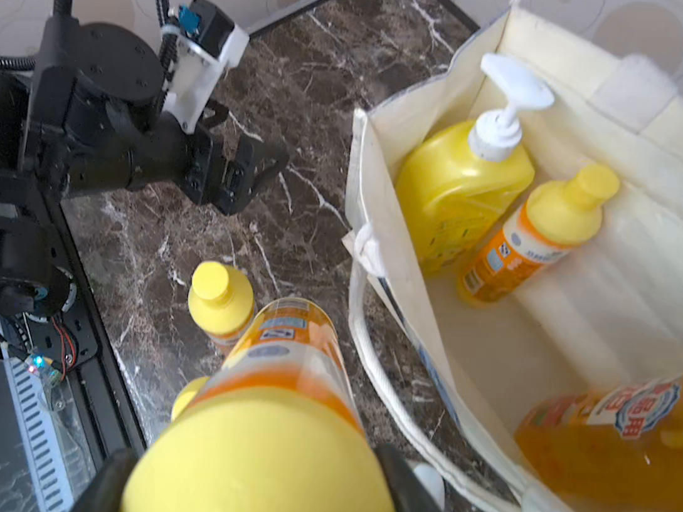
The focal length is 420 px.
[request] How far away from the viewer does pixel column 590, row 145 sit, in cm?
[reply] 36.2 centimeters
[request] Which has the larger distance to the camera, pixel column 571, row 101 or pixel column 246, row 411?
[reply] pixel column 571, row 101
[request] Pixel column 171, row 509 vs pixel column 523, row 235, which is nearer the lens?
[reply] pixel column 171, row 509
